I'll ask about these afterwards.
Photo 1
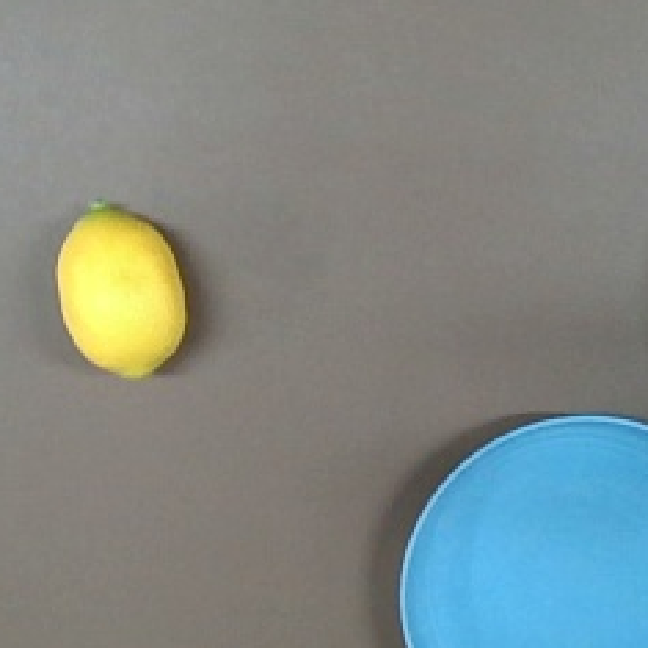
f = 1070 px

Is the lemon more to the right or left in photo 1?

left

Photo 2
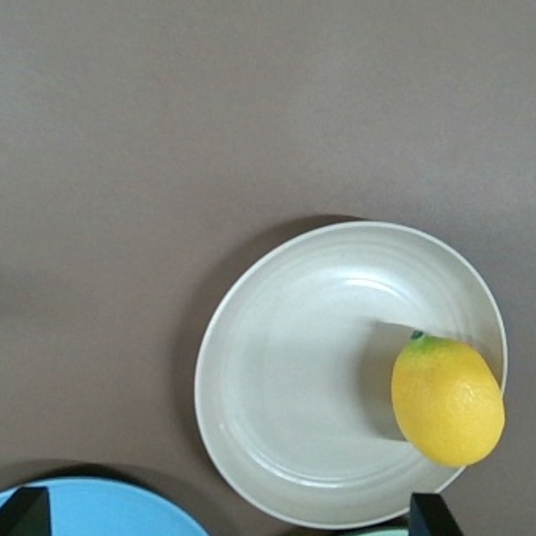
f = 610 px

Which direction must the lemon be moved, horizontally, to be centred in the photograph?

left

